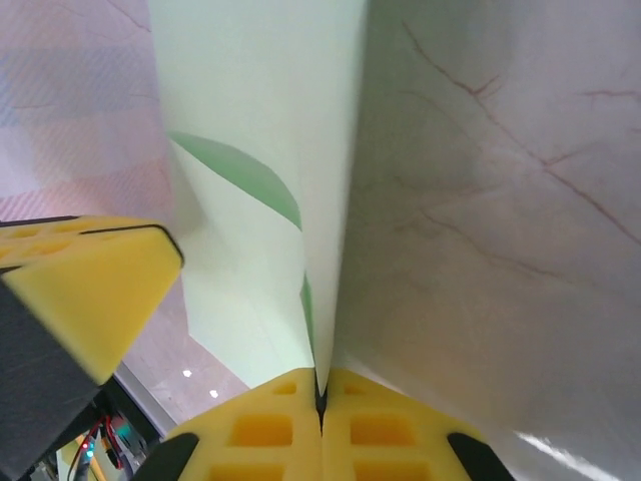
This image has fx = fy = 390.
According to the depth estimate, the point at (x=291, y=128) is 3.4 inches from the camera.
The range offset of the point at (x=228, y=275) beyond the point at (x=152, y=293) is 0.8 inches.
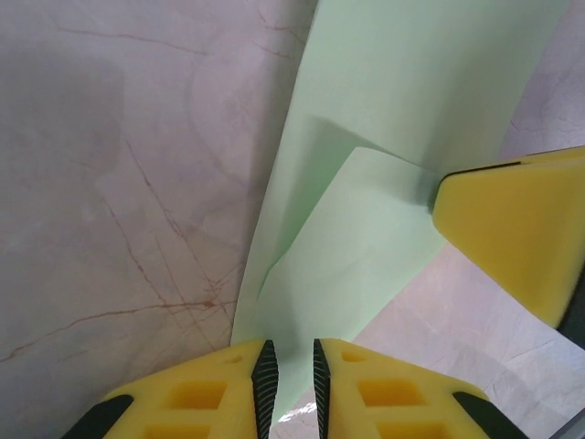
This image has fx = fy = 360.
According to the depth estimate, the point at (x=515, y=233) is 3.1 inches from the camera.
